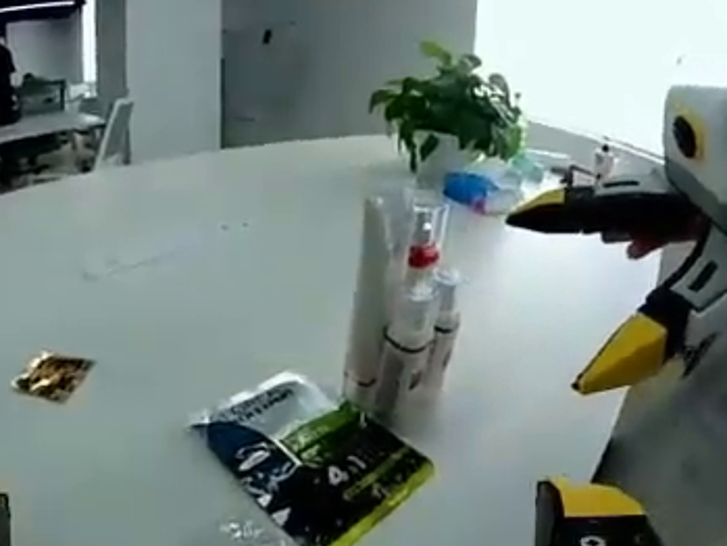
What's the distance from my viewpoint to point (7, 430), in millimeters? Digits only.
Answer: 255
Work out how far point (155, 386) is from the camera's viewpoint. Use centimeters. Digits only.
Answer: 34.4
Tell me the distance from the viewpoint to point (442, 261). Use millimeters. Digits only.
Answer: 665
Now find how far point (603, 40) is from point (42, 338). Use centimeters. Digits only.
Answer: 265.7
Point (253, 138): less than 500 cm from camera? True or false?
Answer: True
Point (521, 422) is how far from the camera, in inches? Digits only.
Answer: 14.5
